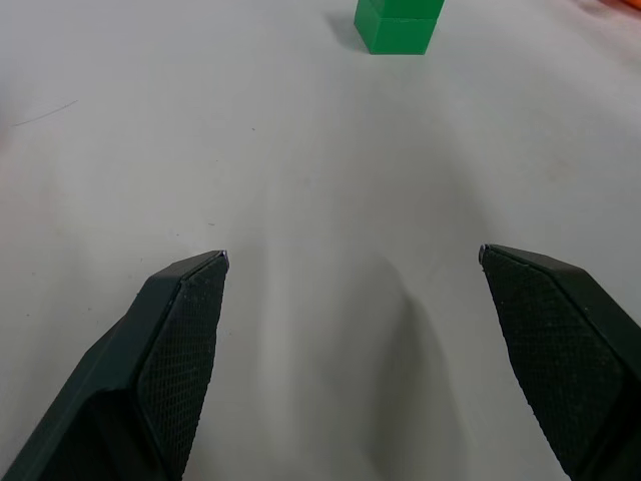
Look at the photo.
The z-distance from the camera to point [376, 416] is 10cm.
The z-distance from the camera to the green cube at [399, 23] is 20cm.
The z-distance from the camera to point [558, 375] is 7cm.
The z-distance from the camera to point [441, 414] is 10cm.
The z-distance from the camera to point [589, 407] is 6cm.
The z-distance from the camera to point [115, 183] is 14cm.
